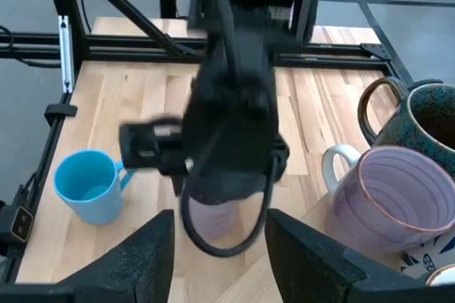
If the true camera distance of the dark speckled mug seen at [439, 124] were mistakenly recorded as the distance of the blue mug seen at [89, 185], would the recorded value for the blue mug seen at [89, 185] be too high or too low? too low
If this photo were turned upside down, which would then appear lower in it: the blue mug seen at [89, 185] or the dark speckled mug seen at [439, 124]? the dark speckled mug
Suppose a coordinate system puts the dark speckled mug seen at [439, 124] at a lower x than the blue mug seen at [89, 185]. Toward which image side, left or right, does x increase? left
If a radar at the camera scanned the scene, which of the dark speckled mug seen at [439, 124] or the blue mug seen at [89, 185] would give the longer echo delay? the blue mug
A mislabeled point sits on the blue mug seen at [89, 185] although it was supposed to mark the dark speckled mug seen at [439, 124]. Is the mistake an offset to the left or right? left
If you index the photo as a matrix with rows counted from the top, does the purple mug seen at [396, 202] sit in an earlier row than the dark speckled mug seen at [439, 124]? no
